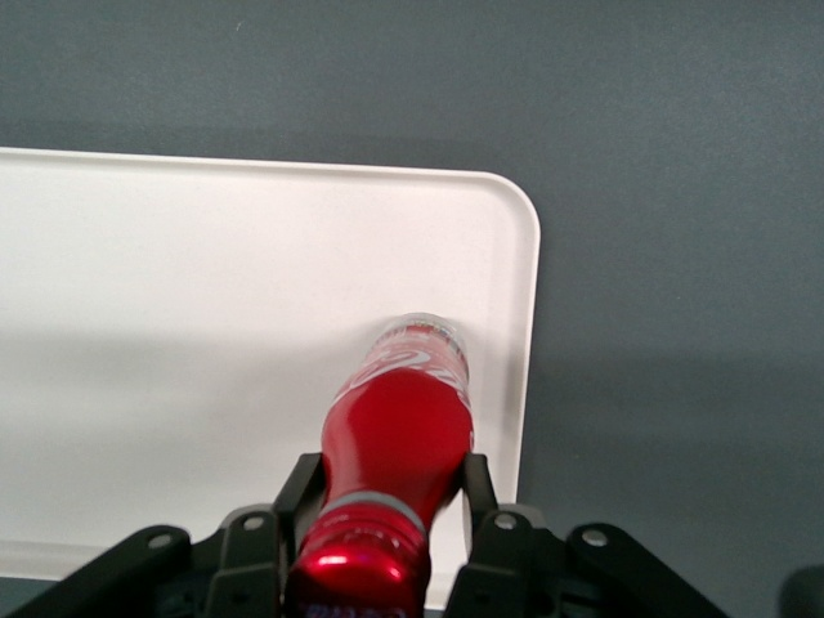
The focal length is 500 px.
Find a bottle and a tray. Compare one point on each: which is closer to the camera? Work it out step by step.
Bottle: pixel (395, 440), depth ≈ 13.4 cm
Tray: pixel (193, 303), depth ≈ 30.0 cm
Depths: 13.4 < 30.0
Closer to the camera: bottle
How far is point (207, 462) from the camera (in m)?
0.313
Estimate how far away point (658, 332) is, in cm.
29.6
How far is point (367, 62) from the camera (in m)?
0.279
